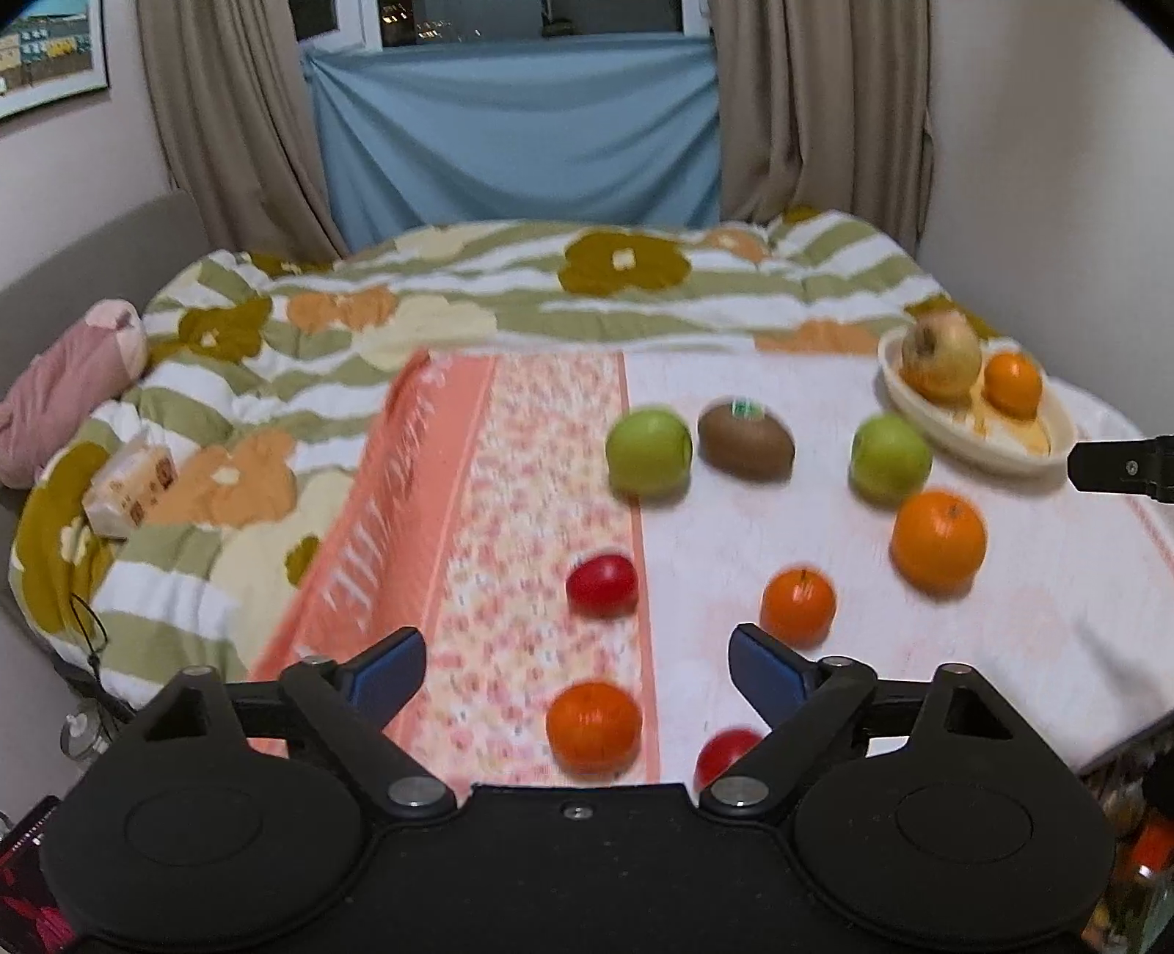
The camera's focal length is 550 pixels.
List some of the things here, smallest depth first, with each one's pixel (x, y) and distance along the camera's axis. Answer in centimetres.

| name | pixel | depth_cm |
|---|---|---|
| red radish | [728, 746] | 19.1 |
| orange fruit | [593, 728] | 20.1 |
| orange fruit | [798, 607] | 23.9 |
| orange fruit | [938, 544] | 24.8 |
| red radish | [604, 585] | 26.3 |
| green apple | [891, 461] | 29.2 |
| white oval plate | [1007, 458] | 30.0 |
| green apple | [649, 450] | 30.5 |
| brown kiwi | [739, 438] | 32.4 |
| orange fruit | [1013, 383] | 35.5 |
| striped floral blanket | [265, 381] | 85.6 |
| blue cloth | [619, 129] | 128.7 |

